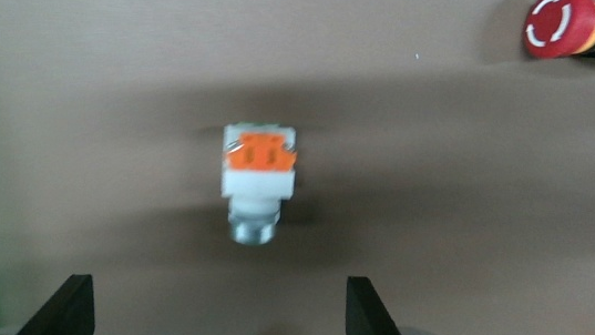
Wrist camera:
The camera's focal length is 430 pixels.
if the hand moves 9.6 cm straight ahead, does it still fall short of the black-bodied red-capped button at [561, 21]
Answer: Nope.
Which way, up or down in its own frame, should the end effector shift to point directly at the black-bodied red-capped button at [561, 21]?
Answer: Up.
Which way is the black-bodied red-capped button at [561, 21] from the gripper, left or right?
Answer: Right.
